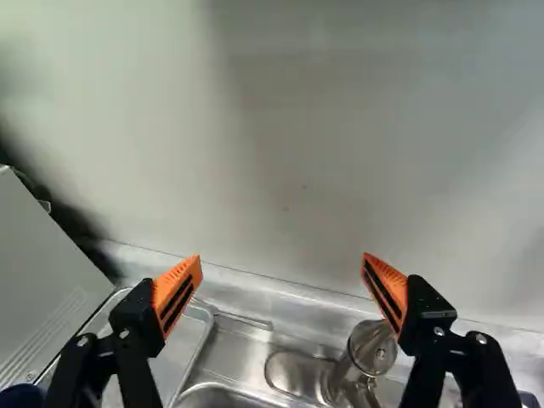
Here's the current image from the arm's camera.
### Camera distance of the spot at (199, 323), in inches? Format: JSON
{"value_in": 15.7}

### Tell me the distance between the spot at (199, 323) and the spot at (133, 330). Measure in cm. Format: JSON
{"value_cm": 34.5}

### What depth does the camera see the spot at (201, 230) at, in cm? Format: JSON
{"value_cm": 34.1}

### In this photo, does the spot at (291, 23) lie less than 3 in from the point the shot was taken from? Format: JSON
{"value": false}

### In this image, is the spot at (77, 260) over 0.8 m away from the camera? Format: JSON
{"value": false}

